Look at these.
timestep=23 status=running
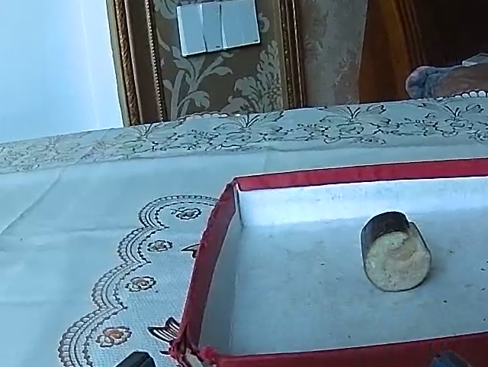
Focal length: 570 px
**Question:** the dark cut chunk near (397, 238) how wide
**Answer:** ~0.034 m

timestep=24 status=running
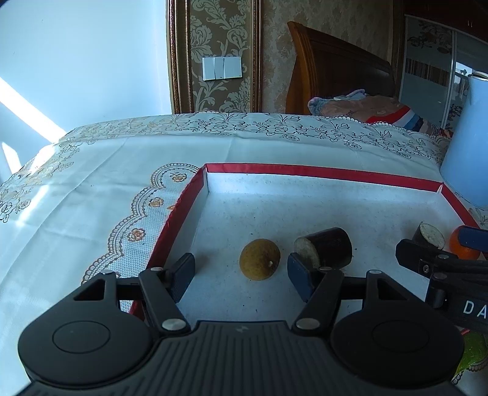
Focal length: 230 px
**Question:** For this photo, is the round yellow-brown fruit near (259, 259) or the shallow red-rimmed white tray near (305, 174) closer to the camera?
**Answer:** the round yellow-brown fruit

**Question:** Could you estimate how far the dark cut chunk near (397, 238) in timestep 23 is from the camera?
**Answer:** ~0.284 m

